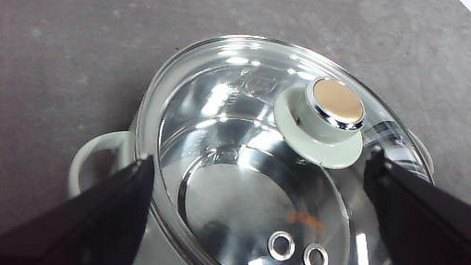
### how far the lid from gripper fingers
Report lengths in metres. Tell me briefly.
I'd put it at 0.270 meters.

